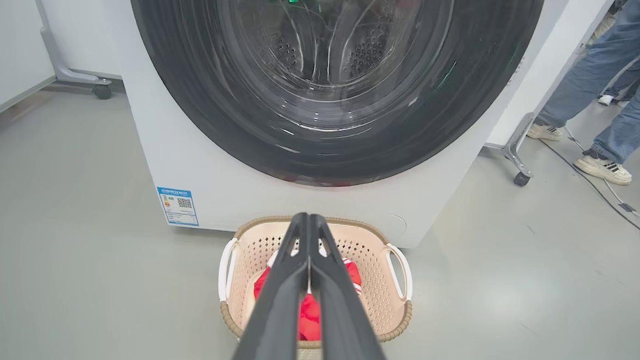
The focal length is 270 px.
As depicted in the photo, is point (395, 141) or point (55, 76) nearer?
point (395, 141)

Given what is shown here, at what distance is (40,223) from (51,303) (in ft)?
0.67

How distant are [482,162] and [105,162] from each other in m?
1.26

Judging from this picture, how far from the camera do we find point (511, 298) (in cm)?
59.8

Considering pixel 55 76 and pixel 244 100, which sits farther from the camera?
pixel 55 76

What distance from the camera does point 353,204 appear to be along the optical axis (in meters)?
0.52

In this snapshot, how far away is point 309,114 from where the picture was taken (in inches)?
16.22

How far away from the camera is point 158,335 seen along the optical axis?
1.383ft

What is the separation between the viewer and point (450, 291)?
22.85 inches

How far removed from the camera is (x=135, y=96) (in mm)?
360

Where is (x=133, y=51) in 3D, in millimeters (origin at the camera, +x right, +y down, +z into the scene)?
(-236, -163, 320)

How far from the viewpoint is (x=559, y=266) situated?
2.296 ft

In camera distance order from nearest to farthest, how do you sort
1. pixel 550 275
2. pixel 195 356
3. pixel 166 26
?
pixel 166 26 < pixel 195 356 < pixel 550 275

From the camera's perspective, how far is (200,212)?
53.0 centimetres

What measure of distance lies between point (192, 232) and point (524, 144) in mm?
1433

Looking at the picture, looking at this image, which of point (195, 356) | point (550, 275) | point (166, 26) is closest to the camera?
point (166, 26)

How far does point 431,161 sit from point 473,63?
0.17 meters

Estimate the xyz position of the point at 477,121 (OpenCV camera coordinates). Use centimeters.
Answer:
(23.8, -8.7, 39.7)

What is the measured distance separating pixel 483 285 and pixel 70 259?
34.44 inches

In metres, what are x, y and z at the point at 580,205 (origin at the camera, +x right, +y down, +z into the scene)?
(0.944, 0.093, 0.938)

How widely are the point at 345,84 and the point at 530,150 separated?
1.21 m

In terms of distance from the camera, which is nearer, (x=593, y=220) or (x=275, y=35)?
(x=275, y=35)

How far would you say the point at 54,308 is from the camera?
418 mm
